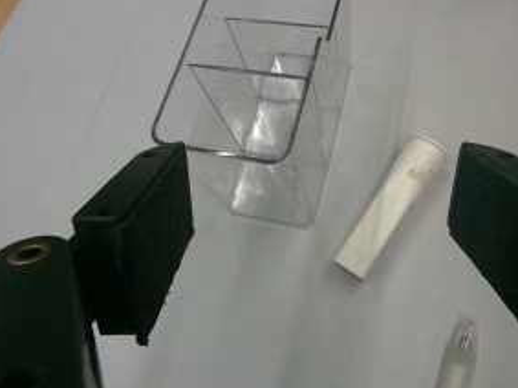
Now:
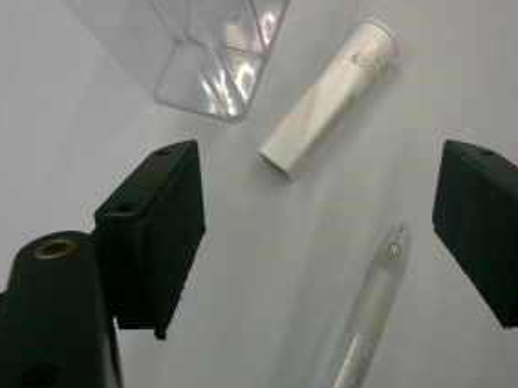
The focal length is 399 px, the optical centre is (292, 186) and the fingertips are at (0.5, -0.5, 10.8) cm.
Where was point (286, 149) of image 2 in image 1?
[359, 258]
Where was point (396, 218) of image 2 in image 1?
[462, 312]
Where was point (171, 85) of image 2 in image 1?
[243, 196]
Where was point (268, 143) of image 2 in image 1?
[342, 253]
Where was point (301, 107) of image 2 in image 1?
[367, 218]
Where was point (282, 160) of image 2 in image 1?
[357, 268]
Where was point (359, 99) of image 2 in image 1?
[414, 202]
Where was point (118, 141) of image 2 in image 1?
[198, 249]
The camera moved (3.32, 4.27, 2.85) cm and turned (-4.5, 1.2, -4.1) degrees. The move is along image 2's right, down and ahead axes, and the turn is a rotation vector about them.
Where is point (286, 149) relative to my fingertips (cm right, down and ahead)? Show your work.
Match in image 1: (359, 258)
Lens distortion: small
Without the rotation = (359, 258) rotated by (4.5, -1.2, 4.1) degrees = (346, 230)
Parallax in y = 230 - 149 = 81 px
Pixels from centre = 230 - 186 = 44 px
Depth = (focal length * move down - pixels from centre * move ahead) / parallax = (399 * 4.27 - 44 * 2.85) / 81 = (1703.73 - 125.4) / 81 = 1578.33 / 81 = 19.5 cm
Right of the camera = (x - centre x) * depth / focal length = (286 - 292) * 19.5 / 399 = -0.3 cm
Down from the camera = (y - centre y) * depth / focal length = (149 - 186) * 19.5 / 399 = -1.8 cm
Offset = (right, down, depth) - fingertips = (-0.3, -1.8, 19.5) - (0.5, -0.5, 10.8) = (-0.8, -1.3, 8.7) cm
Would closing now pinch that exact spot? no
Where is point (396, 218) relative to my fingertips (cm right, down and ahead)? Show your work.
Match in image 1: (462, 312)
Lens distortion: small
Without the rotation = (462, 312) rotated by (4.5, -1.2, 4.1) degrees = (441, 289)
Parallax in y = 289 - 218 = 71 px
Pixels from centre = 289 - 186 = 103 px
Depth = (focal length * move down - pixels from centre * move ahead) / parallax = (399 * 4.27 - 103 * 2.85) / 71 = (1703.73 - 293.55) / 71 = 1410.18 / 71 = 19.9 cm
Right of the camera = (x - centre x) * depth / focal length = (396 - 292) * 19.9 / 399 = 5.2 cm
Down from the camera = (y - centre y) * depth / focal length = (218 - 186) * 19.9 / 399 = 1.6 cm
Offset = (right, down, depth) - fingertips = (5.2, 1.6, 19.9) - (0.5, -0.5, 10.8) = (4.7, 2.1, 9.1) cm
Would closing now pinch that exact spot? no
